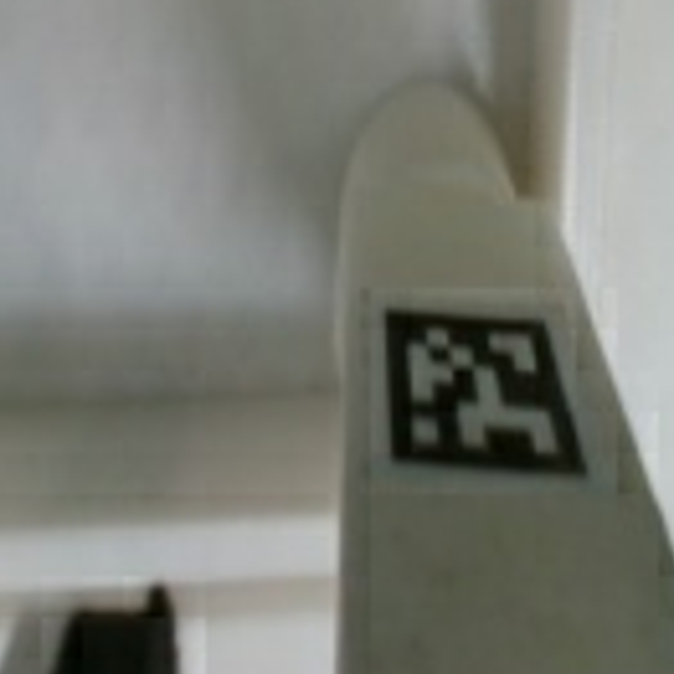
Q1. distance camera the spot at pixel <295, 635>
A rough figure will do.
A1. 15 centimeters

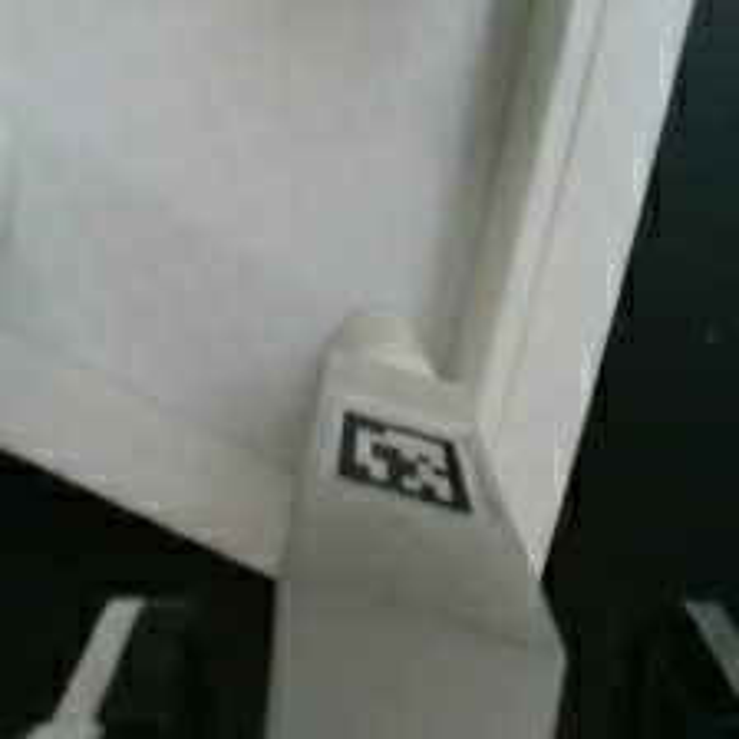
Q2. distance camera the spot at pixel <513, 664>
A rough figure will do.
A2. 6 centimeters

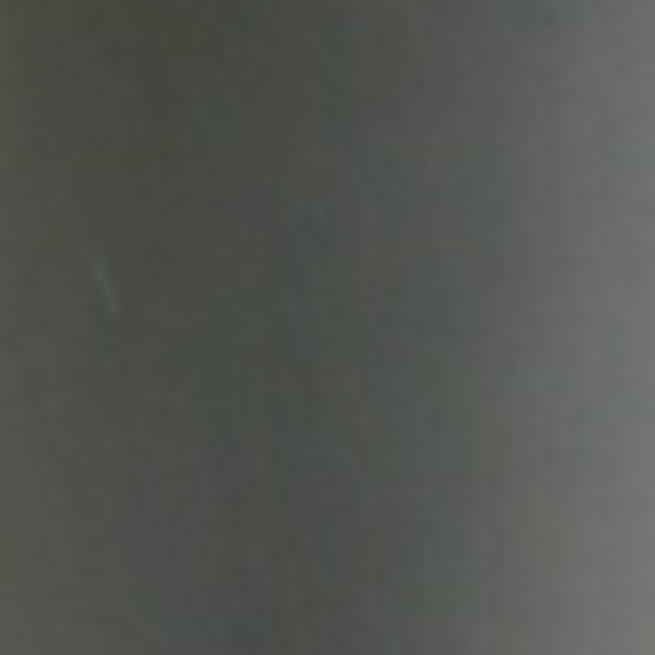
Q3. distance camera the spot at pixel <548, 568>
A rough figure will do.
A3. 16 centimeters

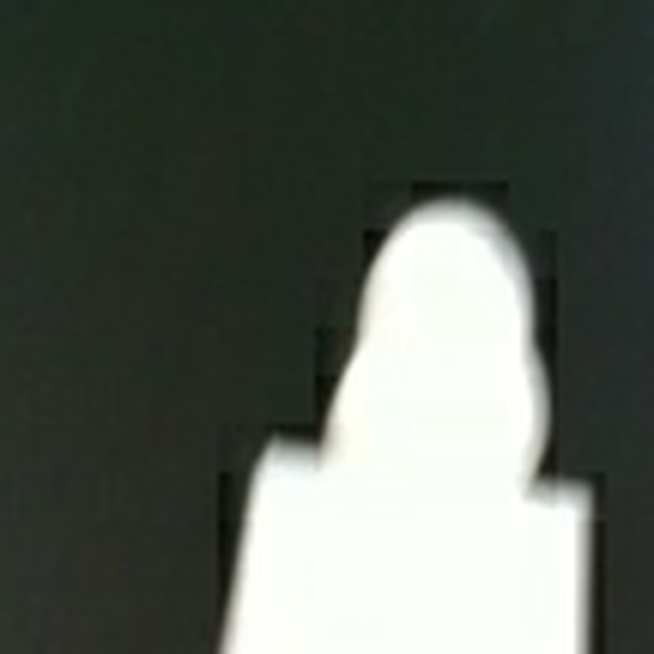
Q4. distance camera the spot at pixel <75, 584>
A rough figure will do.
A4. 13 centimeters

